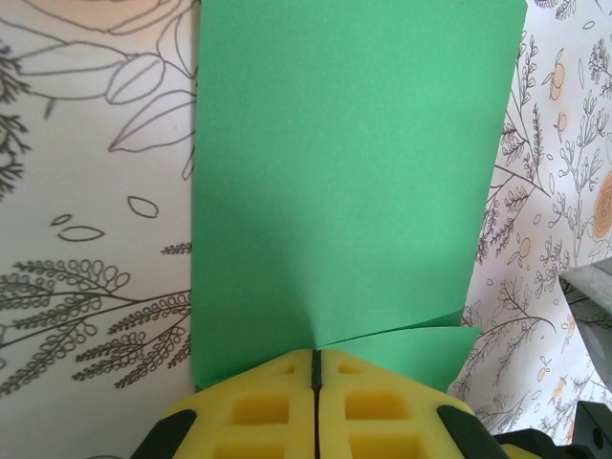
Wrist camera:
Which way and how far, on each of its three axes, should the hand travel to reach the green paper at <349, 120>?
right by 0.007 m, up by 0.057 m, forward by 0.018 m
